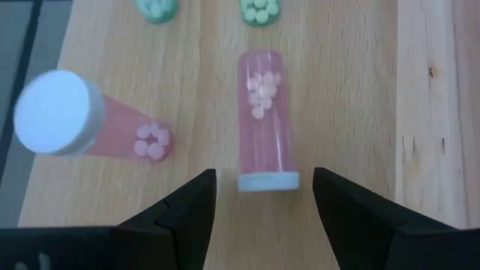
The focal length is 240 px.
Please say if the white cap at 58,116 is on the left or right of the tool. The answer is left.
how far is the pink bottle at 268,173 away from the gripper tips 0.4 centimetres.
